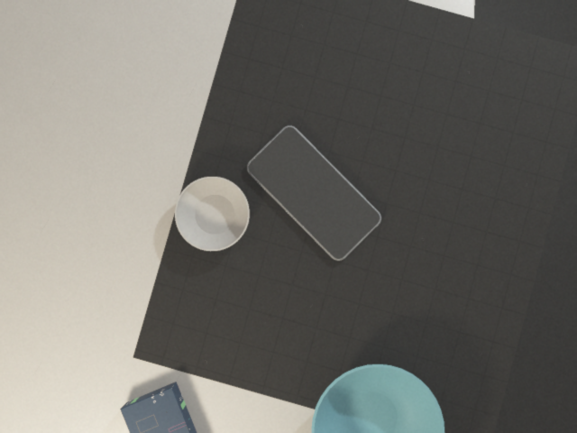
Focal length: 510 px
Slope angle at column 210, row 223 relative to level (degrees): 0
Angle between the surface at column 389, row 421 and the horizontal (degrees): 0
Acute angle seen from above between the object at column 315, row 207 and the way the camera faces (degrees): 46
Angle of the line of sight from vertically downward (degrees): 2
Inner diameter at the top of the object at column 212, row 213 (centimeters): 8
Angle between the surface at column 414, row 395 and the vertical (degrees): 39
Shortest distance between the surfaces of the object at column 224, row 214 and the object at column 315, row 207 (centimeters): 2
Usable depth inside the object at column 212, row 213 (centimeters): 2
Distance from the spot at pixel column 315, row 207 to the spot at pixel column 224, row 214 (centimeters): 11
